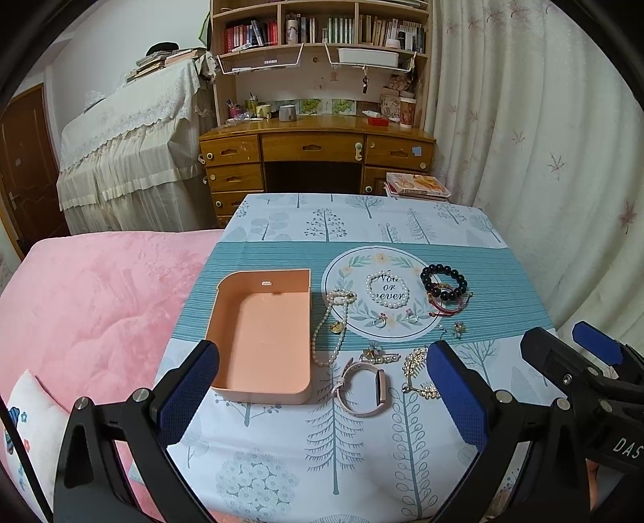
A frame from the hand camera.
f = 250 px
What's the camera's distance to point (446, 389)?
roughly 8.6 cm
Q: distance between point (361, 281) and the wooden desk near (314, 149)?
roughly 90.7 cm
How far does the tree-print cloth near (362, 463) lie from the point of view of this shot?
roughly 20.5 cm
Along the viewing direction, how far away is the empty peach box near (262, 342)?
roughly 31.6 cm
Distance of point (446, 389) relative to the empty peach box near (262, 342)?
roughly 26.8 cm
